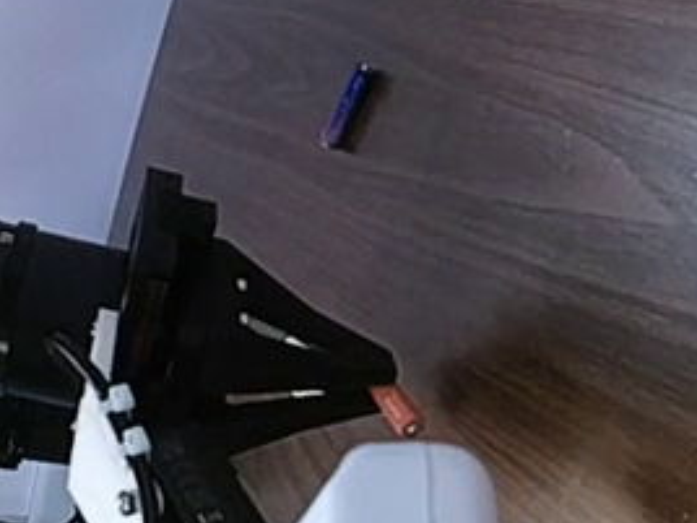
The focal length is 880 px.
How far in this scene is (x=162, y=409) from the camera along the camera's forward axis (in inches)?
10.49

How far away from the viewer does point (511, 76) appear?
315mm

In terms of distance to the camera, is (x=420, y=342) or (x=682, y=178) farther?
(x=420, y=342)

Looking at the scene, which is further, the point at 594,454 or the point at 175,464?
the point at 594,454

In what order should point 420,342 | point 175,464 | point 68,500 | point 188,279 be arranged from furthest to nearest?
point 68,500 > point 420,342 > point 188,279 > point 175,464

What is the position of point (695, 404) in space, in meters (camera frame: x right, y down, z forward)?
(0.092, 0.040, 0.222)

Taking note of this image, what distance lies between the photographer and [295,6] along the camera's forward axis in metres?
0.505

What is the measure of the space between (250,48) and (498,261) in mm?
309

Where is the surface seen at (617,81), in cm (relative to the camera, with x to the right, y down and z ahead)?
(8.5, -5.5, 26.6)

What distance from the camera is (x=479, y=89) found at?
0.332m

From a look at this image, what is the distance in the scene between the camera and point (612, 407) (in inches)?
9.77

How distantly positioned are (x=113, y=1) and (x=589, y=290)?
659 millimetres

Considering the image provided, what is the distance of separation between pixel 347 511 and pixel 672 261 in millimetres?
191

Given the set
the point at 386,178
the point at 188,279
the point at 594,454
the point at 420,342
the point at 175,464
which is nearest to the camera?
the point at 175,464

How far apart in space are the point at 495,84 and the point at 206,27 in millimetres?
385

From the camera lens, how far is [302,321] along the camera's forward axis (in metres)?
0.317

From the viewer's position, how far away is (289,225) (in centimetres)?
46.2

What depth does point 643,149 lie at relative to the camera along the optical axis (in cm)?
25.2

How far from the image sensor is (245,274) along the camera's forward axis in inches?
12.19

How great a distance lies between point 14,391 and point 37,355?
1.9 centimetres

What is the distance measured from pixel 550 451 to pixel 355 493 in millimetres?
210

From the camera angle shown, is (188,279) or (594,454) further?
(188,279)

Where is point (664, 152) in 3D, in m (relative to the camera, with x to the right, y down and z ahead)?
(0.092, -0.030, 0.245)
